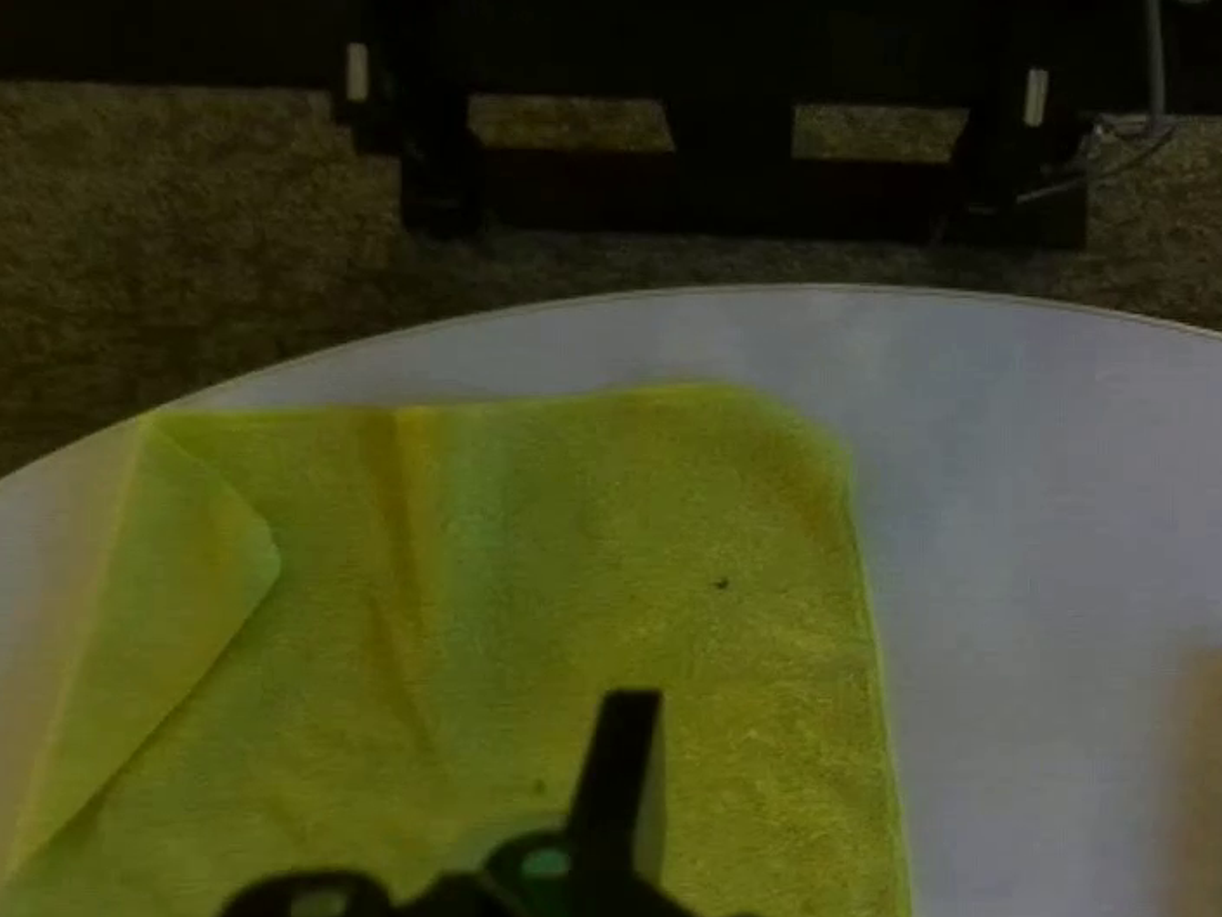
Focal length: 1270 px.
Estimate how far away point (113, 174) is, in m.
1.203
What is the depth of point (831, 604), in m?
0.493
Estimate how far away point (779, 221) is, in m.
1.105
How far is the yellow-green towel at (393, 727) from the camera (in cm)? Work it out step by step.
Actual size: about 33.3 cm
Edge pixels: (39, 768), (875, 672)
Size in pixels = sqrt((875 - 39)^2 + (768 - 672)^2) = 841 px
Distance from the camera = focal length * actual size / size in pixels = 1270 * 33.3 / 841 = 50.3 cm
